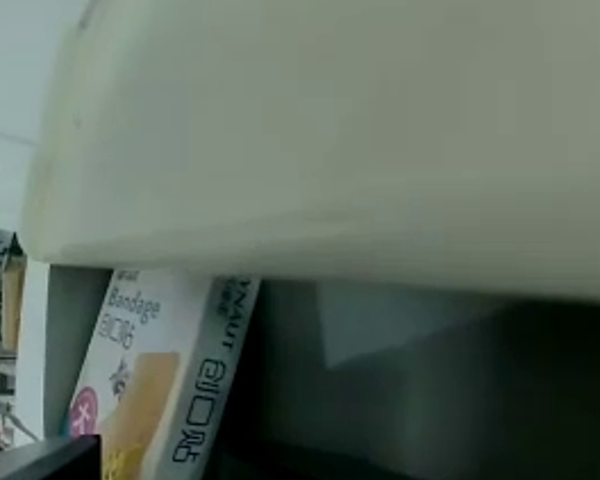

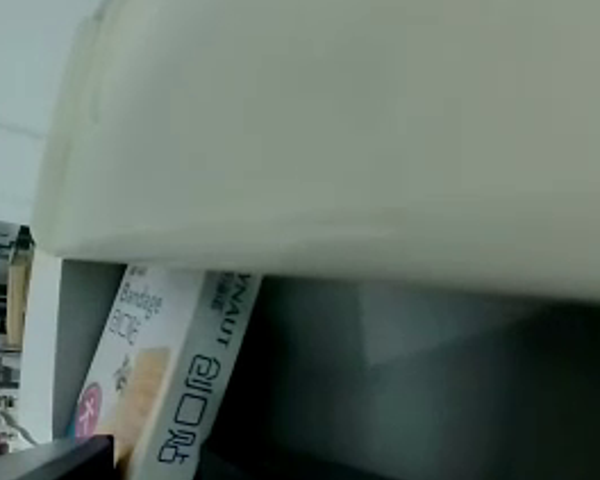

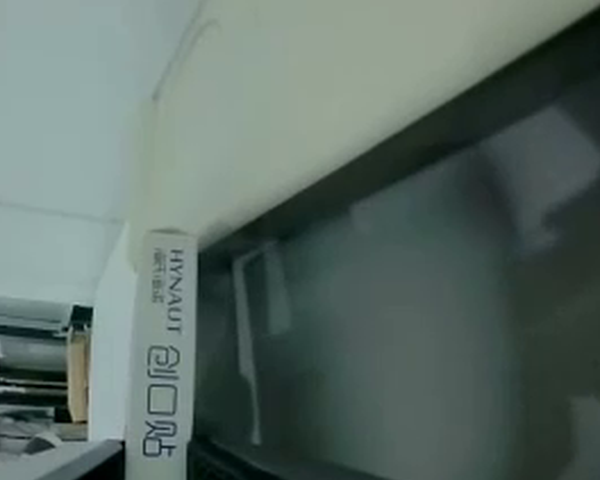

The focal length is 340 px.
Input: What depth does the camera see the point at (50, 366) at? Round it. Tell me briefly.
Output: Close to 181 cm.
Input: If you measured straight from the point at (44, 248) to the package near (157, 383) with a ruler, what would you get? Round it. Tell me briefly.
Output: ~81 cm
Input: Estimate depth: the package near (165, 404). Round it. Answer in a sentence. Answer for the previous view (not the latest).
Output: It's 9 cm away.
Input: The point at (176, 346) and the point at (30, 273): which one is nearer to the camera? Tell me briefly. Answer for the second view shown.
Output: Looks like the point at (176, 346).
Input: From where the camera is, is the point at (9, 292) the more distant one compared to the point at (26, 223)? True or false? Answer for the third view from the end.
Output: True.
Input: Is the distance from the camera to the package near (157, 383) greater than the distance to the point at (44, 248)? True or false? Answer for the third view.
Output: False.
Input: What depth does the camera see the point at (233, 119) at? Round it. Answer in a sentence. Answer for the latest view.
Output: The camera is 13 cm from the point at (233, 119).
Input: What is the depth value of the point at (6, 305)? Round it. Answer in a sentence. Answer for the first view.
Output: It's roughly 72 cm from the lens.
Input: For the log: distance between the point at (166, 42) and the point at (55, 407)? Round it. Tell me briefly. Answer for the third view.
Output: Somewhere around 331 cm.
